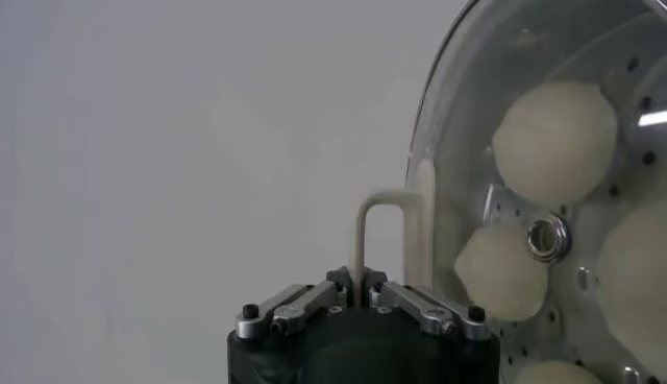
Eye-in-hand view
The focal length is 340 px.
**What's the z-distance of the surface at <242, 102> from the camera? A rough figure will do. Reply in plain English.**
The surface at <242, 102> sits about 0.50 meters away.

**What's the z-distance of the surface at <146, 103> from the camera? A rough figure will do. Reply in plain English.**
The surface at <146, 103> sits about 0.49 meters away.

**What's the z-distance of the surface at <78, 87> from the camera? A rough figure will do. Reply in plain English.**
The surface at <78, 87> sits about 0.48 meters away.

